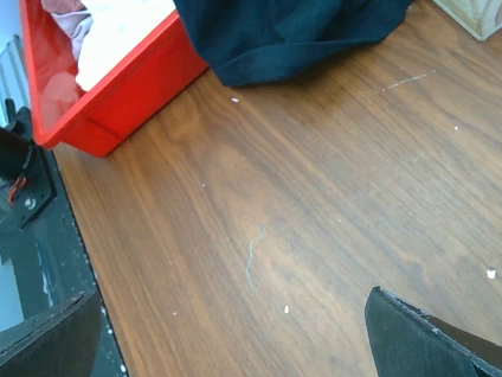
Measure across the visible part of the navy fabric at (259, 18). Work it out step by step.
Actual size ≈ 17.5 cm
Opposite edges: (182, 18), (401, 18)
Size in pixels = 401 - 182 = 219 px
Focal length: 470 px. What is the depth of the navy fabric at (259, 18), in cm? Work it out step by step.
Depth = focal length · actual size / size in pixels = 470 · 17.5 / 219 = 37.6 cm
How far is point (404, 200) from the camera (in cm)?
32.5
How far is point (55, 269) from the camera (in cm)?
52.4
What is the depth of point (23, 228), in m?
0.58
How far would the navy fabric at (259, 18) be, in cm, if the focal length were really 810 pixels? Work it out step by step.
Depth = focal length · actual size / size in pixels = 810 · 17.5 / 219 = 64.7 cm
